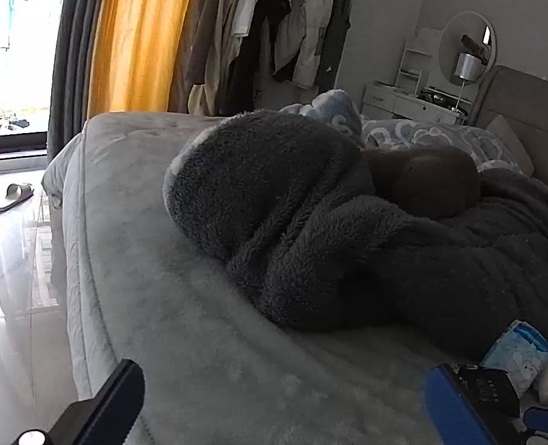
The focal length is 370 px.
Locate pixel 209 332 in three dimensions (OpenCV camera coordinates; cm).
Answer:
(-5.4, 9.0, 29.3)

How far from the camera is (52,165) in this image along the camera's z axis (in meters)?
1.039

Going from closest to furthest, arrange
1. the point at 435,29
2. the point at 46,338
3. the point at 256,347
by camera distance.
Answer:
1. the point at 256,347
2. the point at 46,338
3. the point at 435,29

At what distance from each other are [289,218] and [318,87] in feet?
6.072

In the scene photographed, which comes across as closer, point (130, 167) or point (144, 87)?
point (130, 167)

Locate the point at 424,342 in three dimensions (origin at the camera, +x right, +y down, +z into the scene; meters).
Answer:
(0.159, 0.124, 0.353)

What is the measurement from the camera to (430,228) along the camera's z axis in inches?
12.22

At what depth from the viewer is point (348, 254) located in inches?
11.49

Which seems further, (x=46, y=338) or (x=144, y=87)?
(x=144, y=87)

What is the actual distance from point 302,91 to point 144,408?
2111 mm

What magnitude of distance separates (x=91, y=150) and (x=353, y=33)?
204.5 centimetres

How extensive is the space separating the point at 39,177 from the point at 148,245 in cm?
159.0

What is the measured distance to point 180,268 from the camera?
1.249 ft

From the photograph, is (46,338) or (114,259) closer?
(114,259)

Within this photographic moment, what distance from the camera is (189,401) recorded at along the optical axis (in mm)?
228

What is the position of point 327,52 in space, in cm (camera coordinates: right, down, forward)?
(28.5, -94.2, 188.0)

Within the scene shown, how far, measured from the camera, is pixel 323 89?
1990 millimetres

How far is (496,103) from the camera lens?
69.84 inches

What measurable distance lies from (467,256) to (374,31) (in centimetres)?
239.5

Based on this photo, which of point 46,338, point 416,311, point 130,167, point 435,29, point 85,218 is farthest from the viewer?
point 435,29

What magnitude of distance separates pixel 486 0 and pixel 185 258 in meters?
2.593

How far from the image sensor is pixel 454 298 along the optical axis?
301 mm

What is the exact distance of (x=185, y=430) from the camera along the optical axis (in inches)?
8.12
